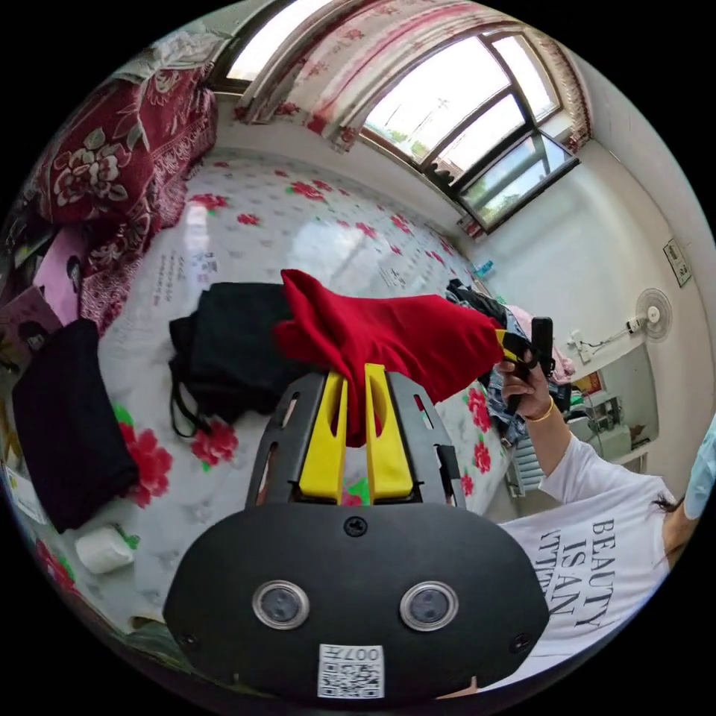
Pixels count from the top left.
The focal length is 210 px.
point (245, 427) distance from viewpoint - 30.8 cm
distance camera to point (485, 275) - 179.4 cm
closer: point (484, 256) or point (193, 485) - Point (193, 485)
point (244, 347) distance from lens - 31.8 cm
